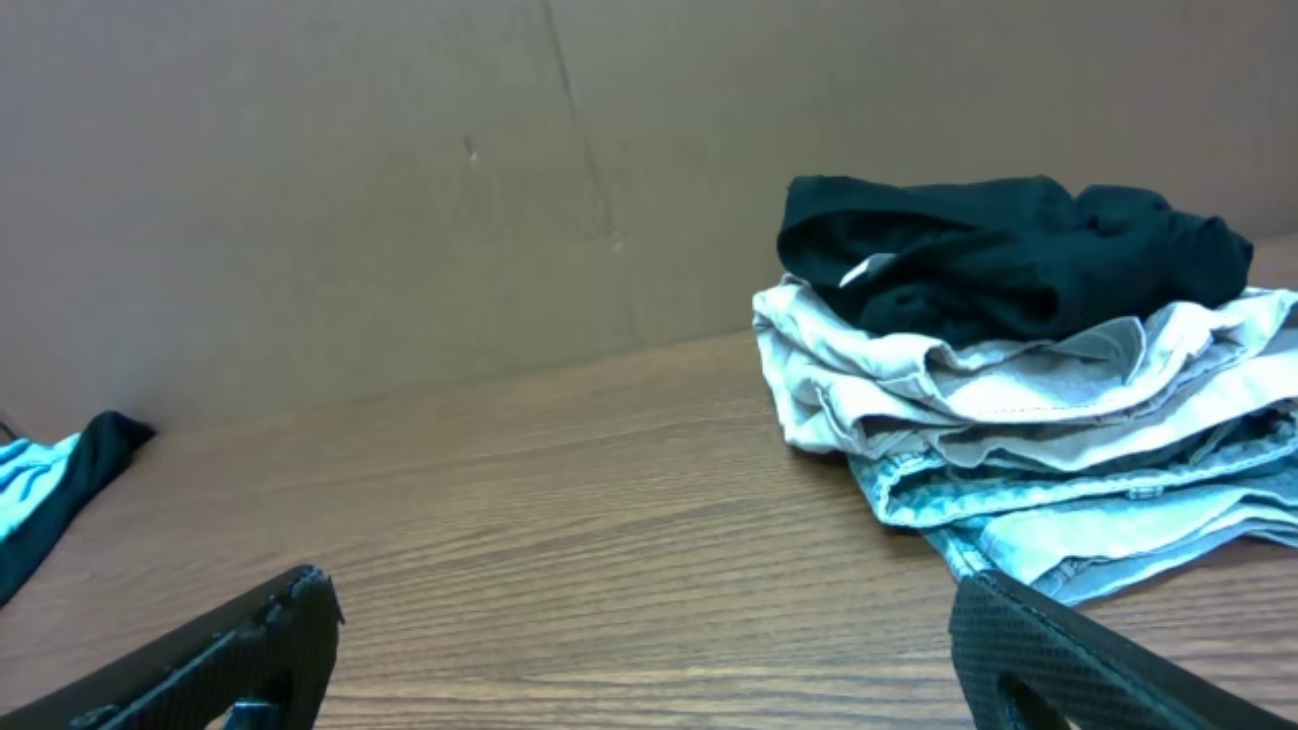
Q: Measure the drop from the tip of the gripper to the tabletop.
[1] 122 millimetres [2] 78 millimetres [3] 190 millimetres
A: 3
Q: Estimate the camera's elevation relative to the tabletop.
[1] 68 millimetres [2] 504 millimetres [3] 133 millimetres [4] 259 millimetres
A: 4
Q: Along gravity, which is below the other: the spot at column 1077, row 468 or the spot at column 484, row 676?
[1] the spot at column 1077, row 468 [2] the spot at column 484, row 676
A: 2
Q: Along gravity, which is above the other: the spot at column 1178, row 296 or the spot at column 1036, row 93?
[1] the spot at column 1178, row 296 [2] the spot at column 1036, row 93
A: 2
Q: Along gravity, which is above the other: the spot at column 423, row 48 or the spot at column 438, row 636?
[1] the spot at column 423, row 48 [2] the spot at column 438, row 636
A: 1
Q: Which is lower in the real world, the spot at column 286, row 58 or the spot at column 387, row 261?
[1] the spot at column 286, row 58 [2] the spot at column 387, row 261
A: 2
